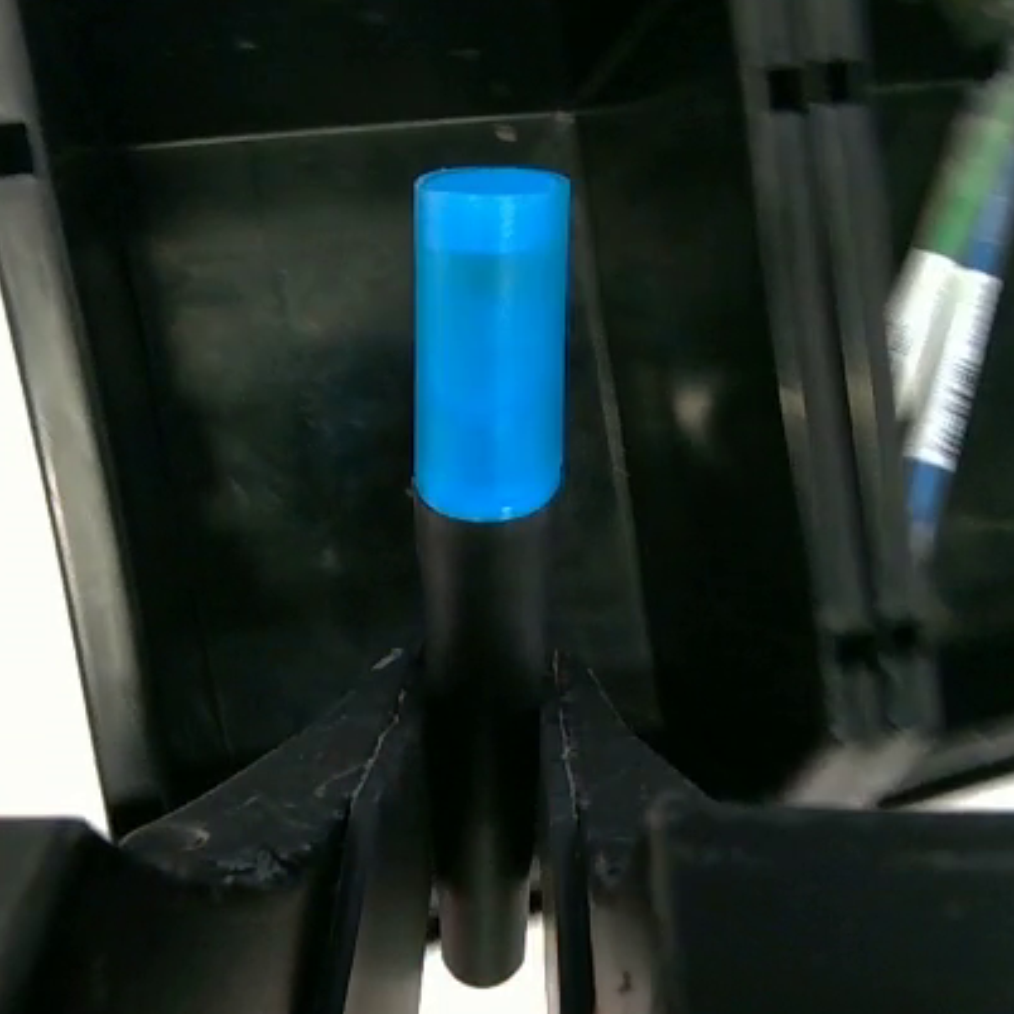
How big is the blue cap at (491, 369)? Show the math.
True size ~ 3.4 cm
Edges: (491, 170), (491, 520)
Size in pixels = 520 - 170 = 350 px
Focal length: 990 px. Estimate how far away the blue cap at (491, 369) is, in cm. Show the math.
Distance from the camera = focal length * true size / size in pixels = 990 * 3.4 / 350 = 9.6 cm
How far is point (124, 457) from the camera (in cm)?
14.4
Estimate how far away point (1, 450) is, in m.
0.20
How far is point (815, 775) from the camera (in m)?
0.17
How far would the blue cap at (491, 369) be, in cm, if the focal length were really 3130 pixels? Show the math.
Distance from the camera = focal length * true size / size in pixels = 3130 * 3.4 / 350 = 30.4 cm
